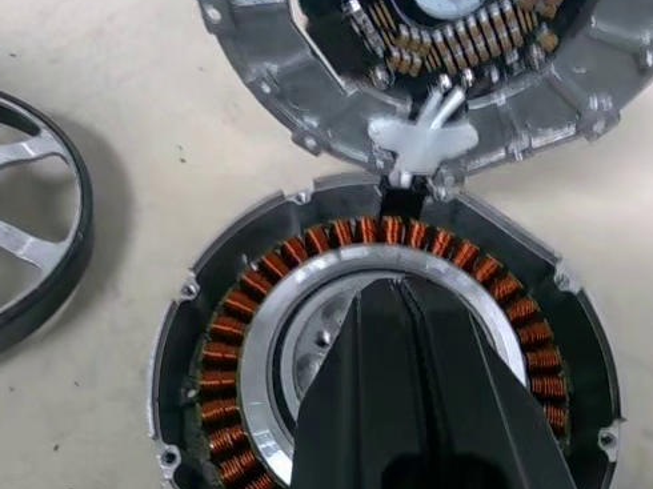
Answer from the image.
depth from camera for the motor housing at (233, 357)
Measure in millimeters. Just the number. 115
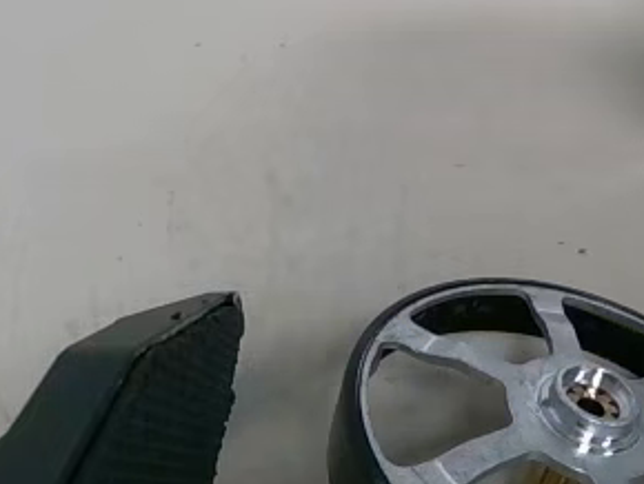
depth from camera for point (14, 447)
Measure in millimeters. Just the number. 70
